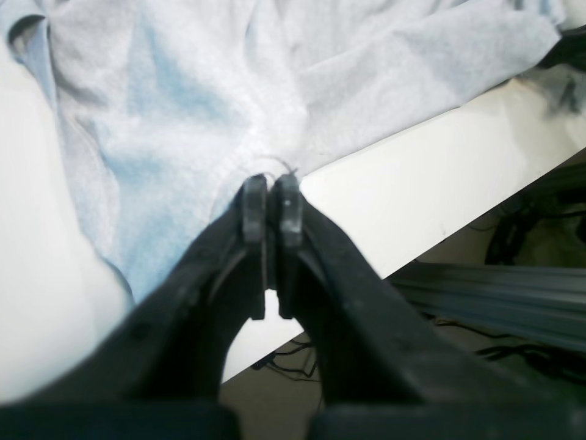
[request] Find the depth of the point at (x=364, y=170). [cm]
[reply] Close to 34.7 cm.
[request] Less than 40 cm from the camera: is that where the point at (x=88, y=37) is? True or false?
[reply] True
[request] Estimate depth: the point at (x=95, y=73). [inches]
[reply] Maybe 10.2 in.
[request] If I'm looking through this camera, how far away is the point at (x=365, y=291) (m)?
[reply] Close to 0.070 m.
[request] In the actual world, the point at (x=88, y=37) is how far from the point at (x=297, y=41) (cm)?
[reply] ~18.0 cm
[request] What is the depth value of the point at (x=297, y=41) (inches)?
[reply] That's 12.6 in.
